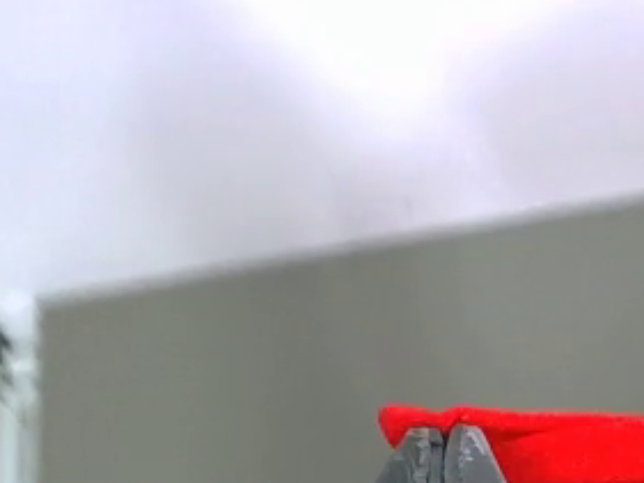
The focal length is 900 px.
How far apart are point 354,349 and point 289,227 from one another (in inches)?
4.06

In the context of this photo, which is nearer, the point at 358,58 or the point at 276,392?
the point at 358,58

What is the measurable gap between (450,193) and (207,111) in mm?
196

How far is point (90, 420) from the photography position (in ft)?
2.164

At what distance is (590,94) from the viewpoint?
0.618 metres

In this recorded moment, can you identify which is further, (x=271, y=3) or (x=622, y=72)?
(x=622, y=72)

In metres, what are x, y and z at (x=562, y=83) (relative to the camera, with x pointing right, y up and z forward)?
(0.164, 0.108, 0.608)

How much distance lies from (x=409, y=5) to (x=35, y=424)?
39.4cm

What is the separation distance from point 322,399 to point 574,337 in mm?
192

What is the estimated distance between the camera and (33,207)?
63.7cm

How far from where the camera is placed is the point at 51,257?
26.72 inches

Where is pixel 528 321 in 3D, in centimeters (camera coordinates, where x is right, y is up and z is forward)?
(15.5, -6.0, 66.1)

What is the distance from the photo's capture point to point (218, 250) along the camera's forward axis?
0.698 m

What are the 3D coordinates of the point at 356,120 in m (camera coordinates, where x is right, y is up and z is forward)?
(0.024, 0.080, 0.610)

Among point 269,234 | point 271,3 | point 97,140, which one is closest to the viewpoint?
point 271,3

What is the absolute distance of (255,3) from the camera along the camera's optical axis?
0.533 m

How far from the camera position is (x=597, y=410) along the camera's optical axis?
60.7 cm

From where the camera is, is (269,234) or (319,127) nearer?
(319,127)

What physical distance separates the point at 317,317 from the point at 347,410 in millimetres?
85

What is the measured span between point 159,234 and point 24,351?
0.488ft

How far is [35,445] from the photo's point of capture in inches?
25.78

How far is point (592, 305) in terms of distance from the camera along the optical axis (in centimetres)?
66.2

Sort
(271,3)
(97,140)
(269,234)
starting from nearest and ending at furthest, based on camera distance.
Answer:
(271,3) < (97,140) < (269,234)
